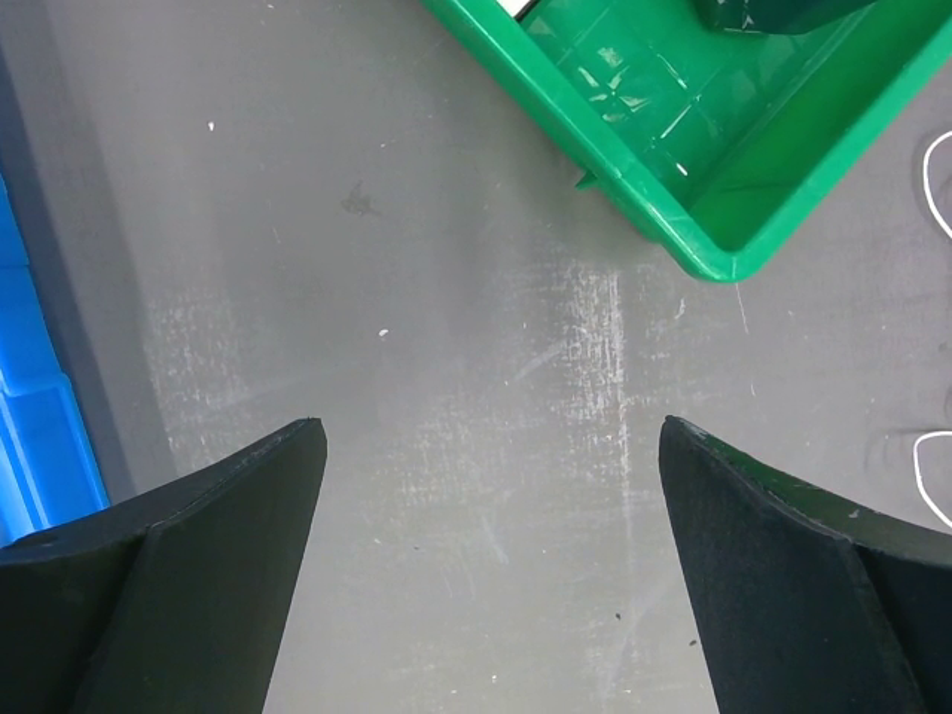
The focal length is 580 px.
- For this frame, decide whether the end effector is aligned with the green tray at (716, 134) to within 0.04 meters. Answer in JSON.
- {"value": false}
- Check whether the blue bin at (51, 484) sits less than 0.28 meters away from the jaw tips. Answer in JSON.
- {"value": true}
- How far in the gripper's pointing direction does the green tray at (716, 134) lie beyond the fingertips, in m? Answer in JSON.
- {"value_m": 0.165}
